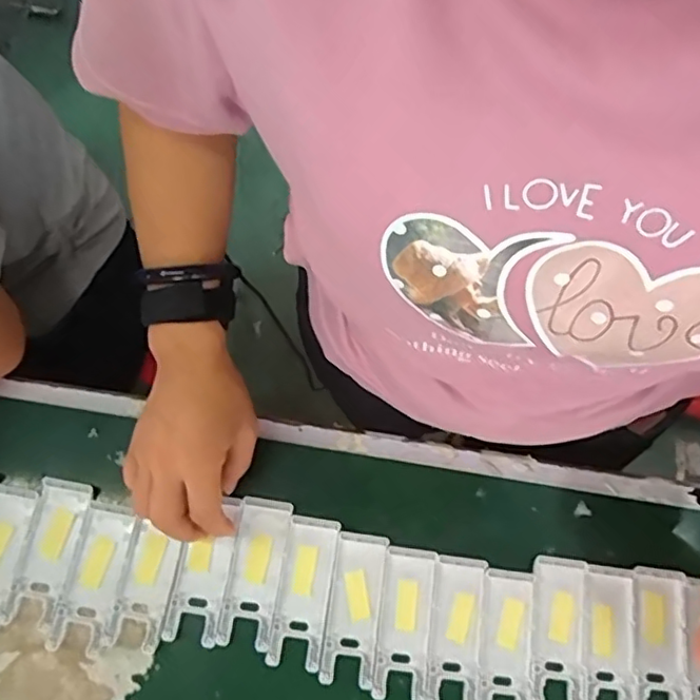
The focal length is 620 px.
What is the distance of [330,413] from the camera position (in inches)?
49.09

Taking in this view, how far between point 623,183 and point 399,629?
0.384m

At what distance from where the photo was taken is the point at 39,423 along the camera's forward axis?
502 millimetres

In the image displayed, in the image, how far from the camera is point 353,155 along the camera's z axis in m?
0.226

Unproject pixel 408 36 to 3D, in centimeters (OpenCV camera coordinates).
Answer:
(1.8, -9.5, 18.9)

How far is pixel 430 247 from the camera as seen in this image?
229 millimetres

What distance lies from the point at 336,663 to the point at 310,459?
15.2 centimetres

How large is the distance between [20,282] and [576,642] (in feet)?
1.918

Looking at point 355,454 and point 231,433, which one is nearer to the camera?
point 231,433

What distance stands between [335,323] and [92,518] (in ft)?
0.797

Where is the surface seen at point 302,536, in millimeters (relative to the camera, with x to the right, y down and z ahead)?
(-37, 144, 481)

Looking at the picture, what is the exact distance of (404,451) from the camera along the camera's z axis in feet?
1.689

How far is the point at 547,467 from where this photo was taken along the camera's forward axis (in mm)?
517

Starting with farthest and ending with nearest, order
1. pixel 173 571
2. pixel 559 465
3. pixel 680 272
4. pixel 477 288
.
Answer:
1. pixel 559 465
2. pixel 173 571
3. pixel 477 288
4. pixel 680 272

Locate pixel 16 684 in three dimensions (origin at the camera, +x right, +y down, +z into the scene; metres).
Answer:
(-0.243, 0.244, 0.451)

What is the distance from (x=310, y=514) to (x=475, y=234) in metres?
0.322

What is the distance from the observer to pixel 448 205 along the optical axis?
0.219 m

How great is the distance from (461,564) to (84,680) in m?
0.292

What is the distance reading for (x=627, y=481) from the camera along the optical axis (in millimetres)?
520

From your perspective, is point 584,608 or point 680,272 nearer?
point 680,272

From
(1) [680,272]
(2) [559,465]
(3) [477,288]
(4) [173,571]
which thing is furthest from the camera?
(2) [559,465]

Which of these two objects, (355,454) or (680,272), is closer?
(680,272)

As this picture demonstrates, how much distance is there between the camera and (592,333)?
0.236 m
